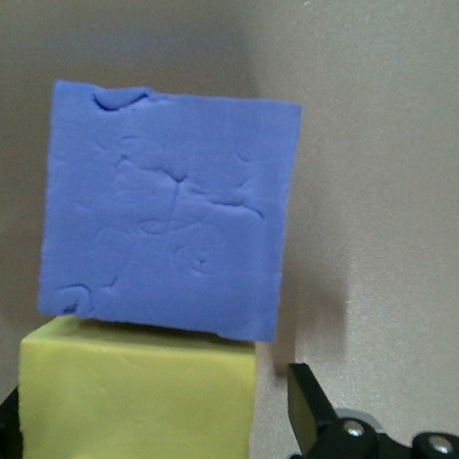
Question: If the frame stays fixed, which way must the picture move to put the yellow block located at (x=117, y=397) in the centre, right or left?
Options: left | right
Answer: right

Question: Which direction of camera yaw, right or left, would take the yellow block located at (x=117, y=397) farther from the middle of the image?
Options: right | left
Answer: right

